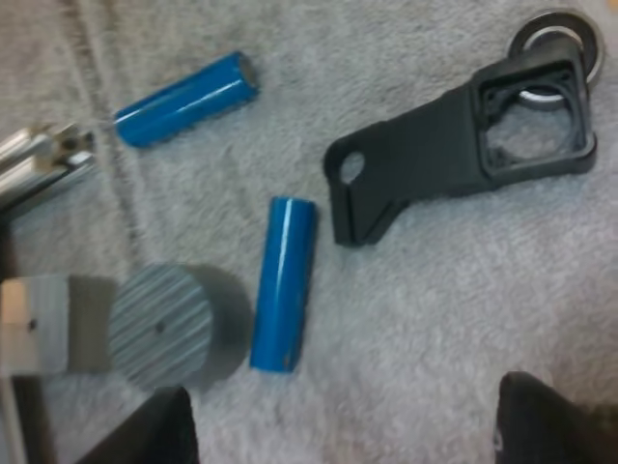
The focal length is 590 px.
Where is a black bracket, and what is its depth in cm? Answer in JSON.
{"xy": [426, 154], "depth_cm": 20.3}
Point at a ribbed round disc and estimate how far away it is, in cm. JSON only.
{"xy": [159, 335], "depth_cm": 22.4}
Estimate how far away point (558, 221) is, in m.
0.196
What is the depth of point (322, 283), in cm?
22.9
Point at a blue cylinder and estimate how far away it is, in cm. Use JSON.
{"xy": [226, 84], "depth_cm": 24.0}
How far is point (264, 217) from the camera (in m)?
0.243
